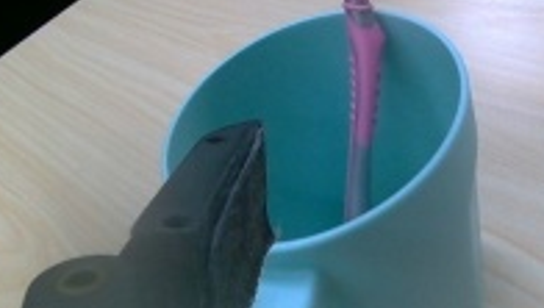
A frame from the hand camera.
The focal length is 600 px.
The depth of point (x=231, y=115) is 19.9 cm.
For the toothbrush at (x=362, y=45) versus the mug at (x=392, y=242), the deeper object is the toothbrush.
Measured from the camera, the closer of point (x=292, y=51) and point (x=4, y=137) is point (x=292, y=51).
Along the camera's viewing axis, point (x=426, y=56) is 17.4 cm out.
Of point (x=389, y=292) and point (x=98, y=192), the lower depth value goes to point (x=389, y=292).
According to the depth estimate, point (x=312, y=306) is 13.4 cm from the camera.
